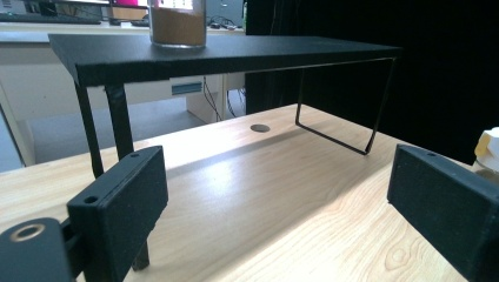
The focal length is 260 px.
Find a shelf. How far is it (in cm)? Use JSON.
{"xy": [224, 55], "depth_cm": 22.5}
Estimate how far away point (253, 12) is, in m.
1.521
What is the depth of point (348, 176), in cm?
49.4
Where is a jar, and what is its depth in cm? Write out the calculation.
Location: (177, 22)
Endpoints: (150, 23), (205, 23)
Span in the image = 205 - 150 = 55 px
Actual span: about 5.5 cm
Distance = focal length * actual span / span in the image = 260 * 5.5 / 55 = 26.0 cm
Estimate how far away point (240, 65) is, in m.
0.237
